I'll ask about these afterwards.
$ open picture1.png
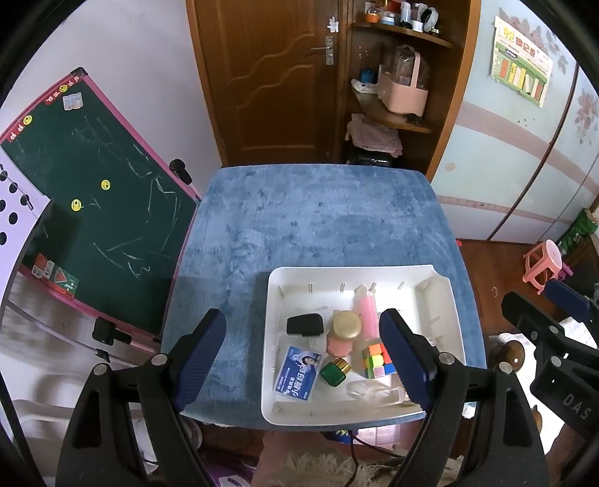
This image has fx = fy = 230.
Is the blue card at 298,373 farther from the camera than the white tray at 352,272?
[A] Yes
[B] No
B
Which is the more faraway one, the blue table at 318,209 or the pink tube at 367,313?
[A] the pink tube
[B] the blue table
B
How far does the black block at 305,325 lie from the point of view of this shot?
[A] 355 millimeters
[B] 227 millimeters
A
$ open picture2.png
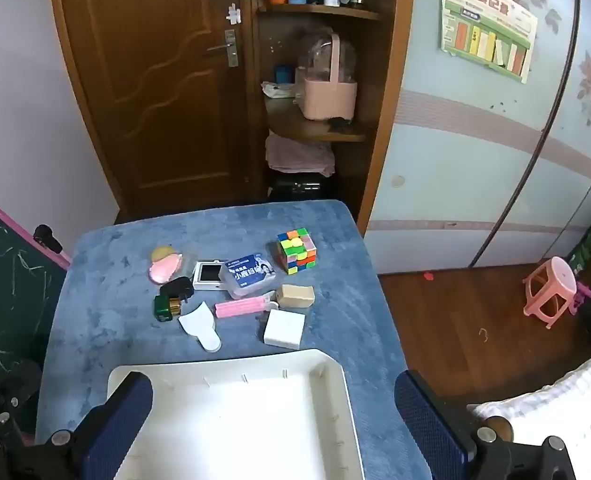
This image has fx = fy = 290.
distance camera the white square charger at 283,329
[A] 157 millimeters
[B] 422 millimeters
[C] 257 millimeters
B
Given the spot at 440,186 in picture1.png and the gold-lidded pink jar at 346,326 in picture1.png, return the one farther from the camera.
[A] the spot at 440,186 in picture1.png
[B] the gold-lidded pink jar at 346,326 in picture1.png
A
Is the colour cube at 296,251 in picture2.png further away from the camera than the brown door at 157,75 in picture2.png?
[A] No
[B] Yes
A
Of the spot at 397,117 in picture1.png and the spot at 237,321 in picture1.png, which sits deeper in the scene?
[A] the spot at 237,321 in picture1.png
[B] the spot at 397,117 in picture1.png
B
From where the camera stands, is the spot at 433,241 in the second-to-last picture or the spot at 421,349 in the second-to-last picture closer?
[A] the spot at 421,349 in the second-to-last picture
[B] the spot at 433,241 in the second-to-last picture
A
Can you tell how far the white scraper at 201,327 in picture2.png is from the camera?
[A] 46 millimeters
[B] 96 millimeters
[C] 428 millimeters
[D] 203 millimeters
C
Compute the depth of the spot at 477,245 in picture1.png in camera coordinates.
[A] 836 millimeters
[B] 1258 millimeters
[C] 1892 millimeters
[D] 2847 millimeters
B
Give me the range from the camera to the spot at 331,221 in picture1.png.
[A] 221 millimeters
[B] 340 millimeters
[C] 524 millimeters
C
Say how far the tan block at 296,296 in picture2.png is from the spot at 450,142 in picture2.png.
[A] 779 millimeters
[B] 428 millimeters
A
